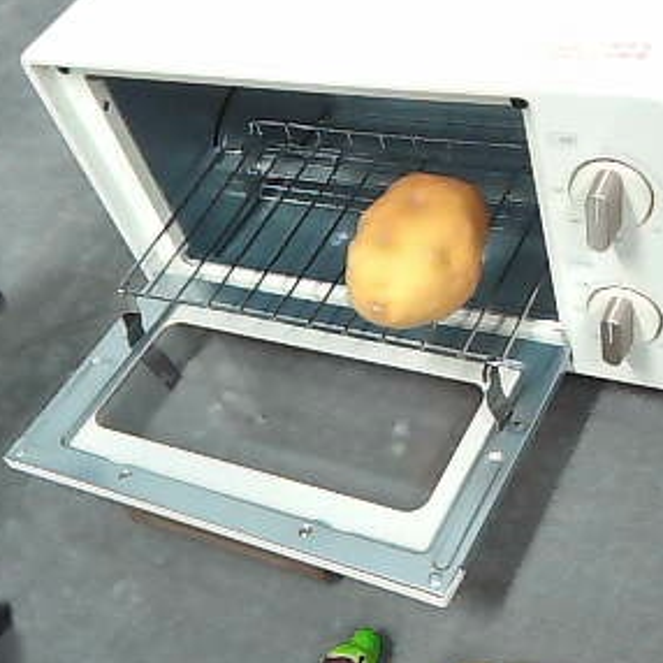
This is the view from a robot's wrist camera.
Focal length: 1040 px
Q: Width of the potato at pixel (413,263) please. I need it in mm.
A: 63 millimetres
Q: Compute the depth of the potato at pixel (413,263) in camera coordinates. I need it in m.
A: 0.491 metres
